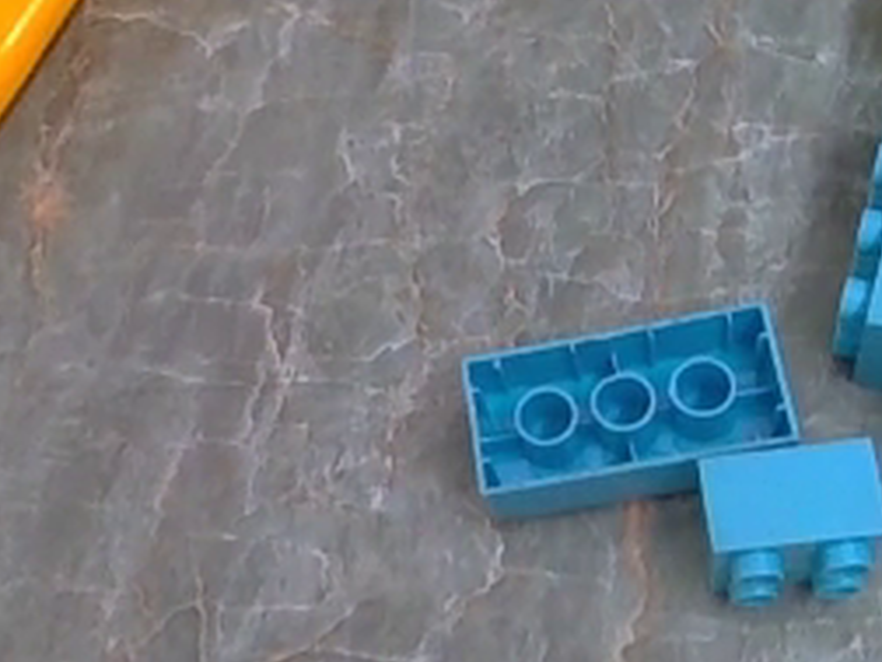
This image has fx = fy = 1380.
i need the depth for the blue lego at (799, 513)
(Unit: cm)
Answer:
about 25.8 cm
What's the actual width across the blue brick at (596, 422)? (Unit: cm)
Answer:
about 3.5 cm
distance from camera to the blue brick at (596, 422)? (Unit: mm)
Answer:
about 287 mm
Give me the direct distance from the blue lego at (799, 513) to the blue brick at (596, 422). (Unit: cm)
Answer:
about 4.6 cm
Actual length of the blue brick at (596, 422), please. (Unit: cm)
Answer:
about 6.4 cm
